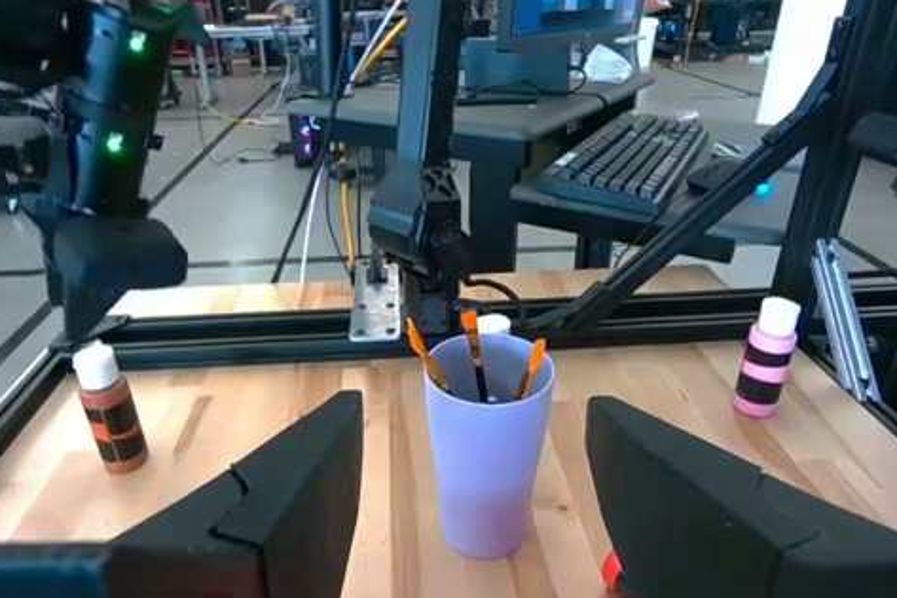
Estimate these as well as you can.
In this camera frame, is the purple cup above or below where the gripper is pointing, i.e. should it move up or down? down
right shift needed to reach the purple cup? yes
